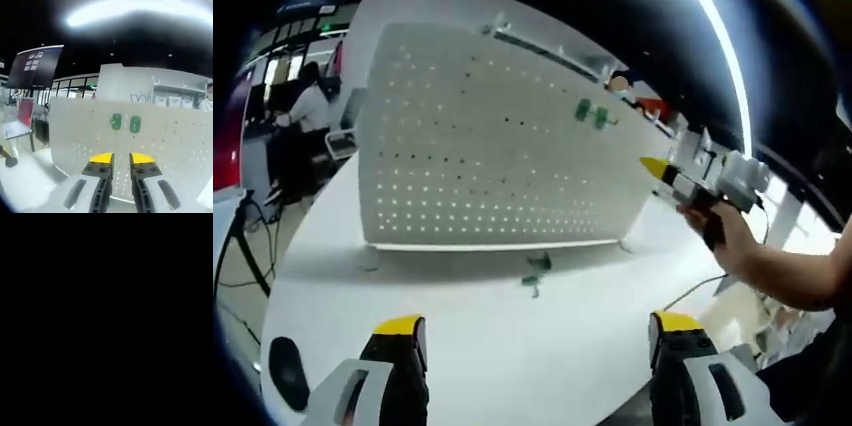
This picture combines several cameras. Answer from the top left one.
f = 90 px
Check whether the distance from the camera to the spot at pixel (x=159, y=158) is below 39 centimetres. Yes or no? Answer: Yes
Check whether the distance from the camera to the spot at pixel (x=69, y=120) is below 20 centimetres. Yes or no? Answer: No
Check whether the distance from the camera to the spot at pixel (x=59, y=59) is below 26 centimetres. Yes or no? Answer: No
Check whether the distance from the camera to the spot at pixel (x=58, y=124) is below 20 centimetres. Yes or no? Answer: No
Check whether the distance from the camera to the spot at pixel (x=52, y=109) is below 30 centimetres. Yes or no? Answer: No
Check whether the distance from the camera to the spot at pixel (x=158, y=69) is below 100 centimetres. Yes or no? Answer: No
